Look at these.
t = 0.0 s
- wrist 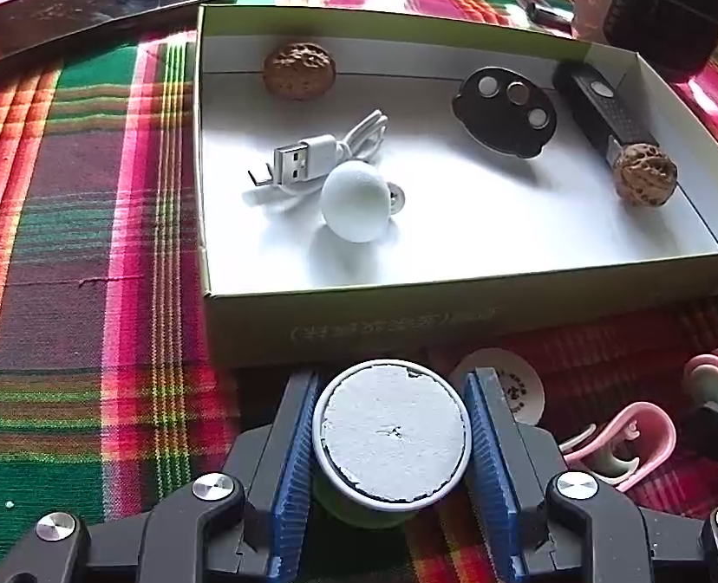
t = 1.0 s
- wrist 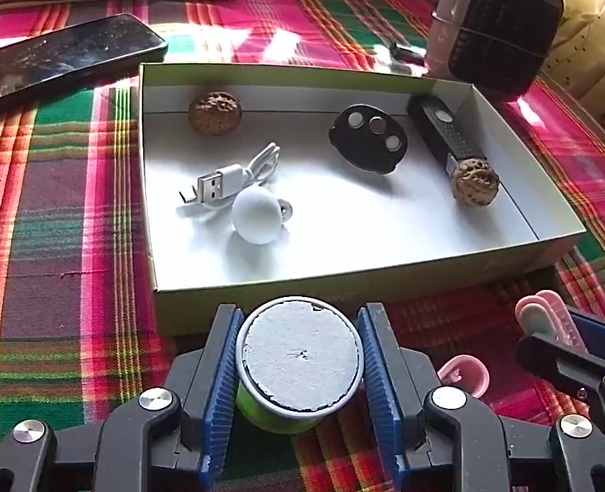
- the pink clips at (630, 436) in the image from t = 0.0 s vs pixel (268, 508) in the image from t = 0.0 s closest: pixel (268, 508) in the image from t = 0.0 s
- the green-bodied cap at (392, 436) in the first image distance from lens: 0.107 m
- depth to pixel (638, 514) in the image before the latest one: 0.069 m
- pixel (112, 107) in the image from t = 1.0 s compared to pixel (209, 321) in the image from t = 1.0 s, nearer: pixel (209, 321) in the image from t = 1.0 s
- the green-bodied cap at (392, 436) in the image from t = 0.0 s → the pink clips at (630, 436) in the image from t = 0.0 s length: 0.081 m
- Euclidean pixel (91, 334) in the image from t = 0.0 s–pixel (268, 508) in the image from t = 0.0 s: 0.095 m
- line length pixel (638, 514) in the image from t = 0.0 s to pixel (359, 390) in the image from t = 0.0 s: 0.062 m
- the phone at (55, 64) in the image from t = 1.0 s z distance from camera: 0.236 m
